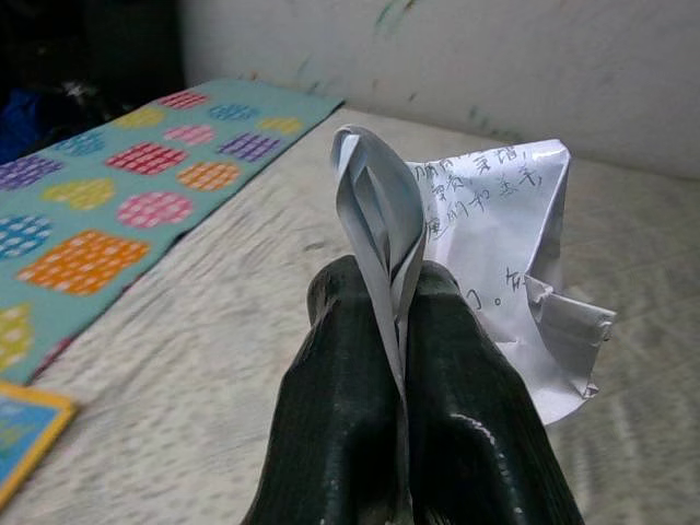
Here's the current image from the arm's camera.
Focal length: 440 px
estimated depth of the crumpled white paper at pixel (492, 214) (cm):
12.1
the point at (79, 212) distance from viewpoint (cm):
75.3
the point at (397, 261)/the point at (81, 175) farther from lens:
point at (81, 175)
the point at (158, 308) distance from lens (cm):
59.9
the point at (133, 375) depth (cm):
51.2
